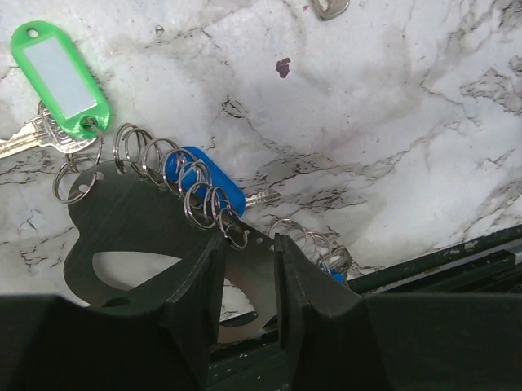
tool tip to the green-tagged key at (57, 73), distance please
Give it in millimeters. Something like 108 millimeters.
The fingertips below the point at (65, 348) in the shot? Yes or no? No.
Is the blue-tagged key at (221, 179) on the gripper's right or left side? The blue-tagged key at (221, 179)? left.
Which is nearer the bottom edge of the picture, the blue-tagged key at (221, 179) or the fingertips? The fingertips are closer to the bottom edge than the blue-tagged key at (221, 179).
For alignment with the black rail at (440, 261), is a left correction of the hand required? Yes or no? no
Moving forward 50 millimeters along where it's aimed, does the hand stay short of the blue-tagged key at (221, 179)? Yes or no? no
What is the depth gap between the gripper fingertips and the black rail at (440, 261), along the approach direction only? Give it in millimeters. Approx. 39 millimeters.
